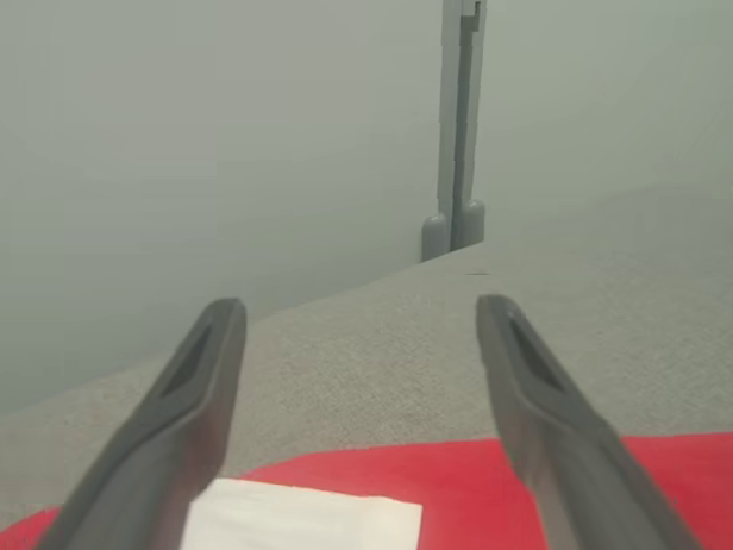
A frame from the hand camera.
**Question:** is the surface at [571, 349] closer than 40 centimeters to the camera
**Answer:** Yes

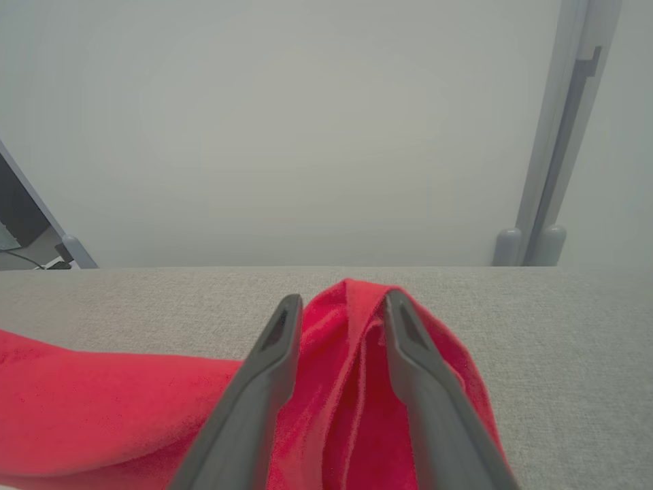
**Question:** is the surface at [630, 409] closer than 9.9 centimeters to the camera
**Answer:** No

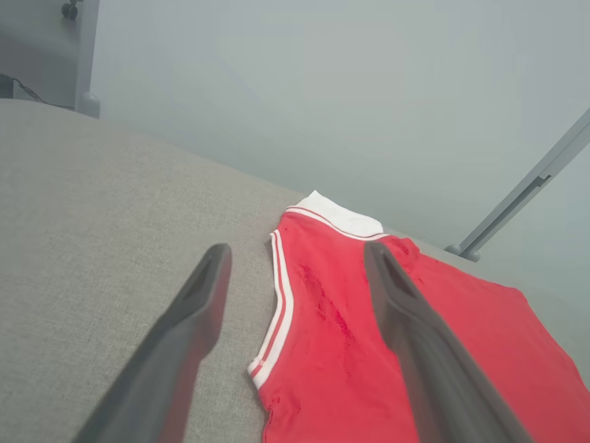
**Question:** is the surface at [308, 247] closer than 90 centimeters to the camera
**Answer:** Yes

